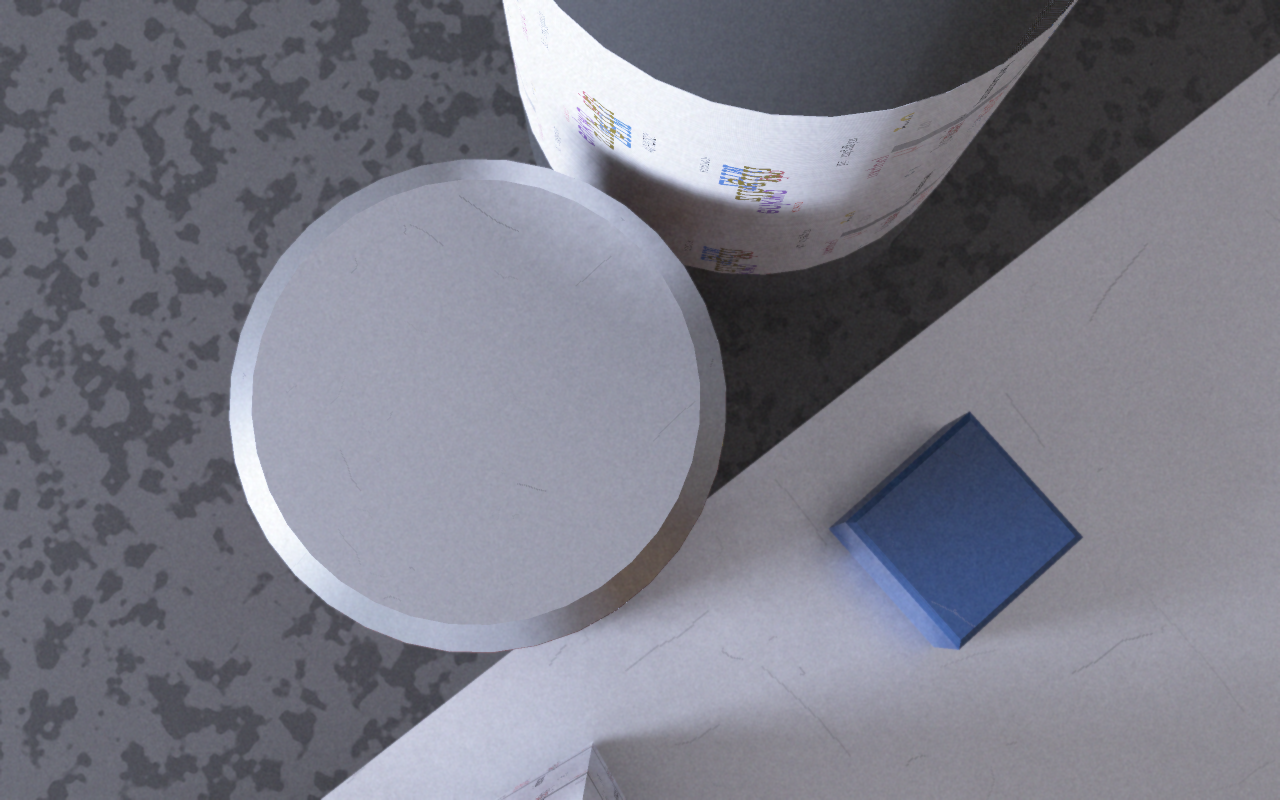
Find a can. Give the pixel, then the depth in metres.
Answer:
(477,405), 0.286 metres

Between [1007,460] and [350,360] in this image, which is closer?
[350,360]

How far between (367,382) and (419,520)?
0.022m

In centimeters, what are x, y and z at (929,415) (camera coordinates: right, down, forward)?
(5.9, 0.3, 39.8)

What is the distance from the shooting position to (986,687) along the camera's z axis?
392 mm

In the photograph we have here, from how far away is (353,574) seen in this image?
0.929 ft

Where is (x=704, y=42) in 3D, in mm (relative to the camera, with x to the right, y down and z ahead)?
(7, -41, 223)

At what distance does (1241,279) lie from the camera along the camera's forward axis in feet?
1.317

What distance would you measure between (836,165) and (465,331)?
60 mm

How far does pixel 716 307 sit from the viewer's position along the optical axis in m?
0.400

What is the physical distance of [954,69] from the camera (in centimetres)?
23.5

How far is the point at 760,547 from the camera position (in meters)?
0.394

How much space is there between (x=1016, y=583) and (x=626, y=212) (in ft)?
0.387

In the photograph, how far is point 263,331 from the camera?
0.941 ft

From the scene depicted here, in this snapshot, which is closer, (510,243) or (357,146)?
(510,243)

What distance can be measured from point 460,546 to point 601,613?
2.3 cm

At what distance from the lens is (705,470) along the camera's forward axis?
28.8cm
